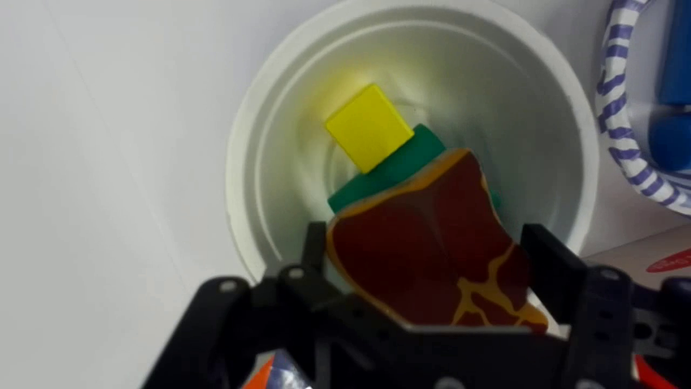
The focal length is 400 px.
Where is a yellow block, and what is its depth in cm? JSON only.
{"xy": [368, 127], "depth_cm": 18.9}
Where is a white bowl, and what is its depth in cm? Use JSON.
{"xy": [473, 74], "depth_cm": 18.4}
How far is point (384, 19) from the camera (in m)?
0.152
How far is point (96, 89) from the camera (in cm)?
21.3
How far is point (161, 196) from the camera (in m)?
0.224
